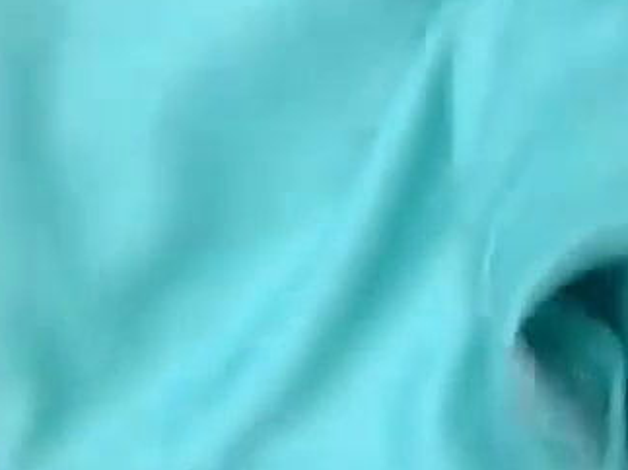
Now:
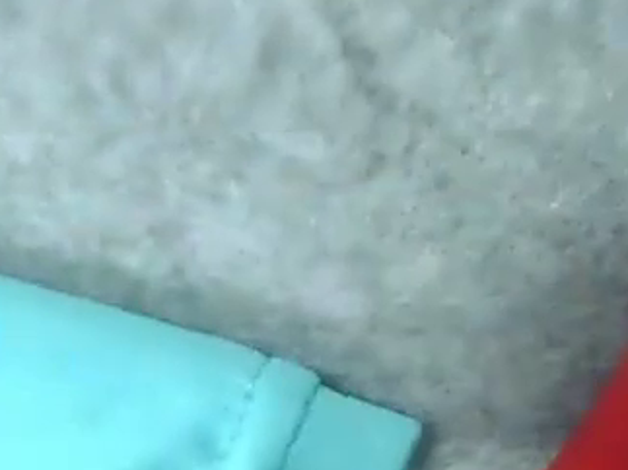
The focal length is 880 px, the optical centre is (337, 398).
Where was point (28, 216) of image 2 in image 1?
out of view
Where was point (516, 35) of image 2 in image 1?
out of view
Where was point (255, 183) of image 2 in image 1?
out of view
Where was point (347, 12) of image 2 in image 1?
out of view
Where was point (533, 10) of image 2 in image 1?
out of view
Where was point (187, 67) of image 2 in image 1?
out of view
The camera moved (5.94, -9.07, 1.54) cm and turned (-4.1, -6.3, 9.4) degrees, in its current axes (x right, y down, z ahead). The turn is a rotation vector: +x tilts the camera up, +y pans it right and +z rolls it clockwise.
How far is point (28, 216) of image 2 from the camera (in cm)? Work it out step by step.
Match in image 1: out of view, so can't triangulate
Depth by eye: about 12.3 cm
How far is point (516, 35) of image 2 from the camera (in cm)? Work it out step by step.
Match in image 1: out of view, so can't triangulate
Depth by eye: about 10.8 cm
